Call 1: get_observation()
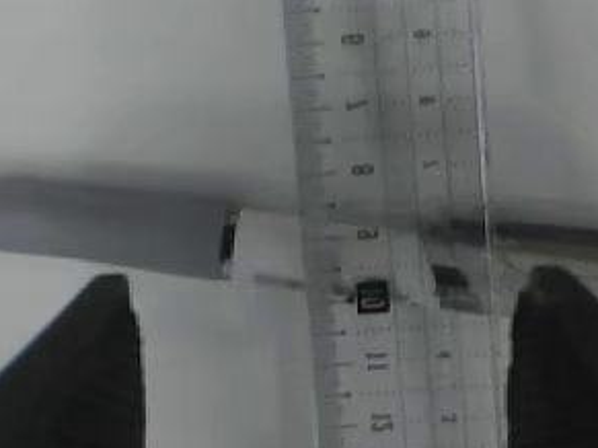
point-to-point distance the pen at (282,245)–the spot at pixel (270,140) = 17 mm
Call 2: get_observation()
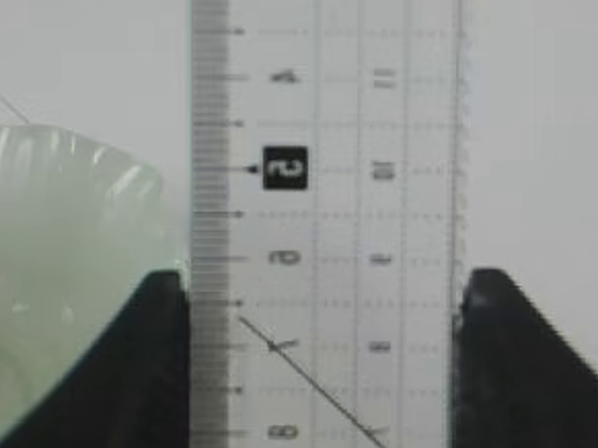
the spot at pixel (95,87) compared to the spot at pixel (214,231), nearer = the spot at pixel (214,231)
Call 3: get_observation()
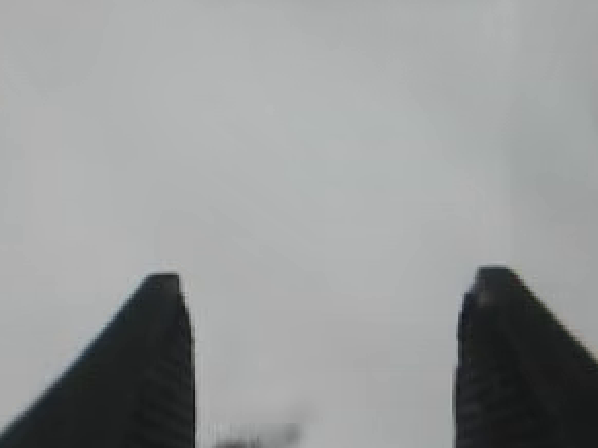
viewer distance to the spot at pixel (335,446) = 300 mm
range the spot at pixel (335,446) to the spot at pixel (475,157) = 92 mm
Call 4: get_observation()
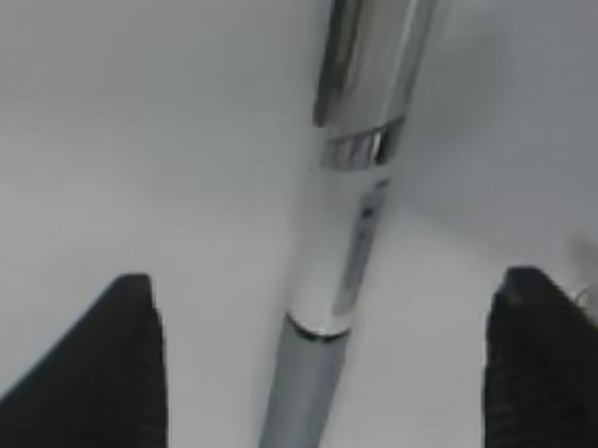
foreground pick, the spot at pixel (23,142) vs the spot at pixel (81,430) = the spot at pixel (81,430)
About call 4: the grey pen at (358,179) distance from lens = 157 mm
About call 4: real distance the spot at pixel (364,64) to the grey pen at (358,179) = 19 mm
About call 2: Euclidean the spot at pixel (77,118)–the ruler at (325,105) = 420 mm
